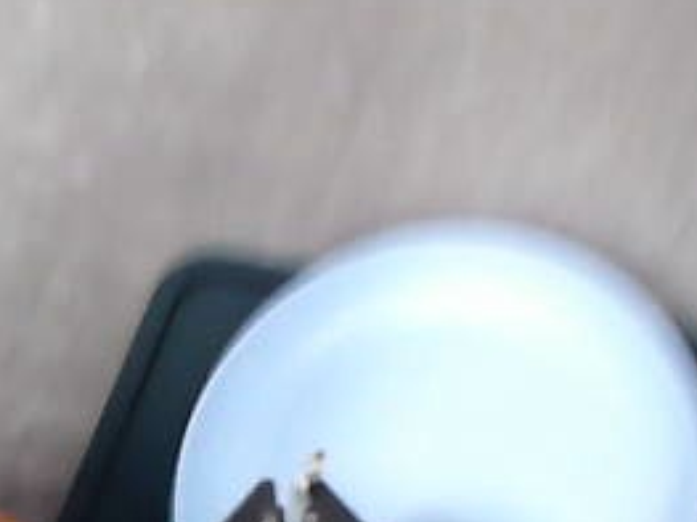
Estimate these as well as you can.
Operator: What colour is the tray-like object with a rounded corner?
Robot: Very dark, nearly black
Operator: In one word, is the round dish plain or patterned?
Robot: Plain
Operator: what is distance of the plate seen at (483,380) to the camera
Robot: 466mm
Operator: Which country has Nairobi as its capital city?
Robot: Kenya
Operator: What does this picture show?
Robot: A blurry view from above of a pale blue round plate resting over a dark tray-like object on a greyish surface, with dark gripper tips at the bottom edge.
